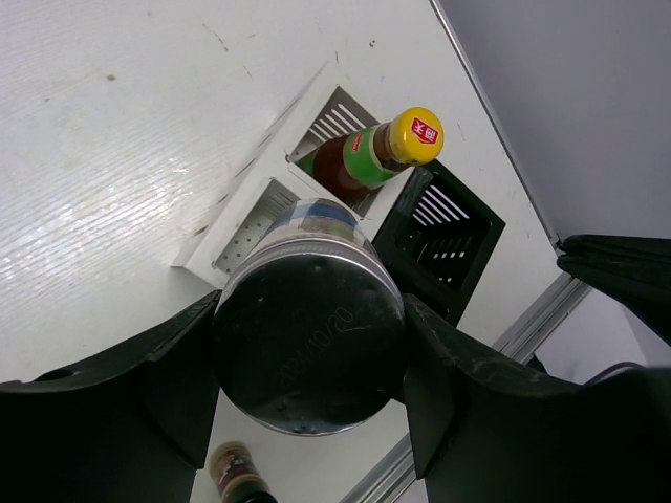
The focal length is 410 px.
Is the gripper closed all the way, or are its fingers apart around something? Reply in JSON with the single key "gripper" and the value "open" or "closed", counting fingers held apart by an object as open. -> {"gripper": "open"}
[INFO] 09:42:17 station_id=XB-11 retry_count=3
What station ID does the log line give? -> XB-11
The spot at x=308, y=341 to the dark yellow-capped sauce bottle at x=372, y=157, how far? -> Roughly 17.5 cm.
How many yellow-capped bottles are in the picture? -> There is one yellow-capped bottle.
Can you estimate how far the spot at pixel x=191, y=139 is from the spot at pixel x=133, y=436? -> Roughly 36.2 cm.
From this vantage point, how far off is the dark yellow-capped sauce bottle at x=372, y=157? -> Roughly 26.4 cm.
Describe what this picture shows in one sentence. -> Seen from above, a gripper holds a round container with a dark, shiny end over a pale surface, near white and black slotted baskets, one of which holds a yellow-capped bottle.
